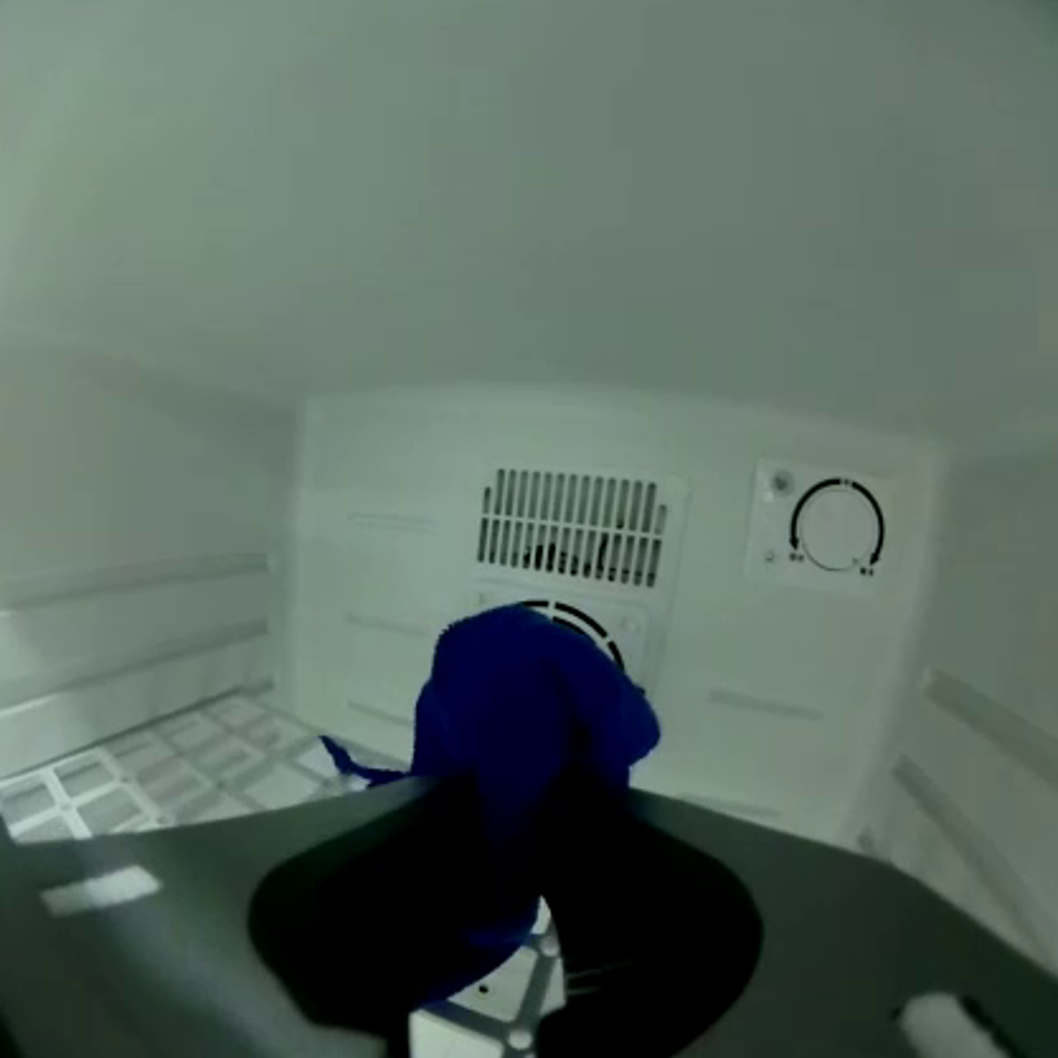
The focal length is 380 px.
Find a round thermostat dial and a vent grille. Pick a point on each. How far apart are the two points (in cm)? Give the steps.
Round thermostat dial: pixel (841, 523), depth ≈ 13.7 cm
Vent grille: pixel (556, 523), depth ≈ 17.5 cm
Gap across the image ≈ 12.2 cm
Depth gap = 17.5 − 13.7 = 3.8 cm
Straight-line distance = √(gap across the image² + depth gap²) = √(12.2² + 3.8²) = 12.8 cm
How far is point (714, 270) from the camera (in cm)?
6.9
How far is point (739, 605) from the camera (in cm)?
15.7
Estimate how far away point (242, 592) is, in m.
0.196
